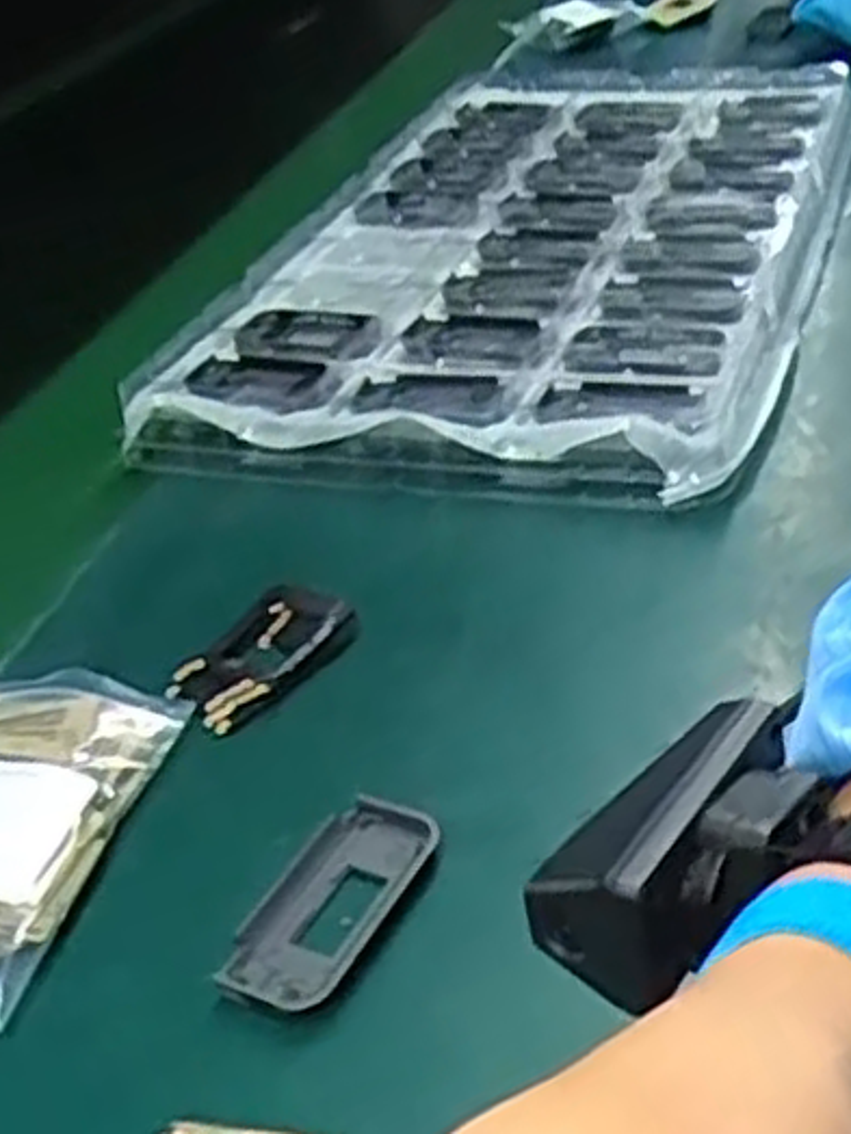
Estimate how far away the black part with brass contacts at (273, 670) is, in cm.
50.5
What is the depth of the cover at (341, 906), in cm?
40.2
